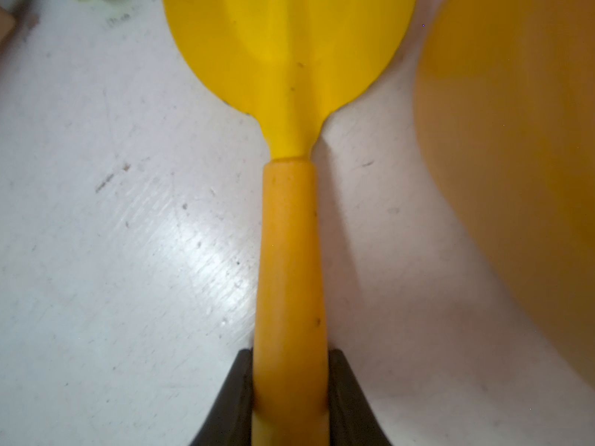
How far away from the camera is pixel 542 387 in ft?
0.305

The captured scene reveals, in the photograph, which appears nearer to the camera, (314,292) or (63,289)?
(314,292)

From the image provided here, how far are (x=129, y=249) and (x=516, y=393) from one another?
6.19 inches

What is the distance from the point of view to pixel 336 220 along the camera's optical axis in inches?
3.55

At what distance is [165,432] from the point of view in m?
0.111

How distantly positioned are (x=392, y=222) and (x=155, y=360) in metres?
0.110

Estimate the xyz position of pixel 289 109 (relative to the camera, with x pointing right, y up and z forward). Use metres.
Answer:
(-0.003, 0.035, 0.082)

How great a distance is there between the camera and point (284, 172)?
7.7cm

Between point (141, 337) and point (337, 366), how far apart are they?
8.3 centimetres

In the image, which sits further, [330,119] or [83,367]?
[83,367]

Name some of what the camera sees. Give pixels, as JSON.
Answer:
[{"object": "blurred orange wall", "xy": [549, 154]}]

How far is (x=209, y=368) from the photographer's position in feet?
0.342

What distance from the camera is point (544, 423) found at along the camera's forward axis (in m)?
0.095

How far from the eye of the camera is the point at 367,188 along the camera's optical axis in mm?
88

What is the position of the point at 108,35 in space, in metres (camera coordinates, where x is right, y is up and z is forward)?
(-0.067, 0.062, 0.088)

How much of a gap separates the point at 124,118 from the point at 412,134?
10.3 cm

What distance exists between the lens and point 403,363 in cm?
9.7

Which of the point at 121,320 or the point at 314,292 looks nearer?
the point at 314,292
